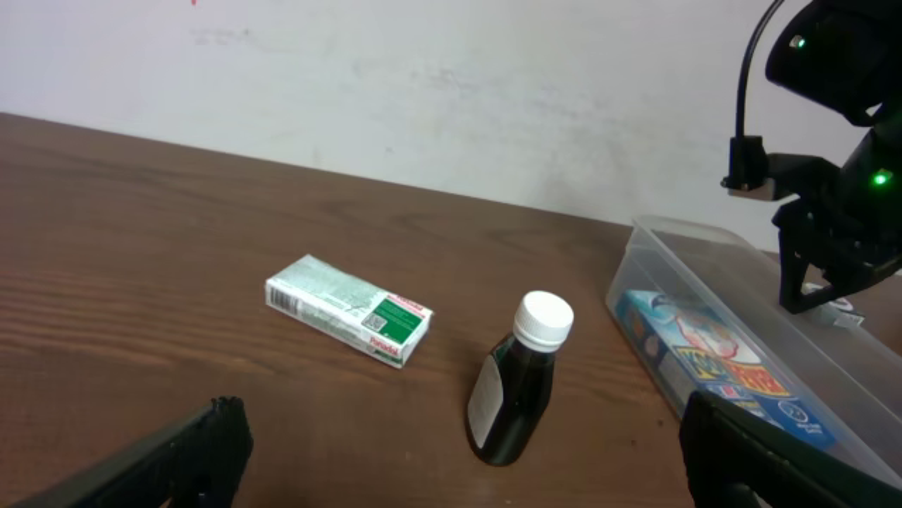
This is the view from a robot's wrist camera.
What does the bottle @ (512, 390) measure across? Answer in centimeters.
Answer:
Approximately 4.2 centimeters
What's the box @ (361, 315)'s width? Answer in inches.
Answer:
Approximately 1.9 inches
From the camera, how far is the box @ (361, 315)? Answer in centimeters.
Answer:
Approximately 33.5 centimeters
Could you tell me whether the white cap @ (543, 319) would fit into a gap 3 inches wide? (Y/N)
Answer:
Y
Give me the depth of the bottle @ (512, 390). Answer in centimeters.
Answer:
Approximately 26.1 centimeters
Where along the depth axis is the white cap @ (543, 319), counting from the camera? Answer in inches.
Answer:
Approximately 9.6 inches
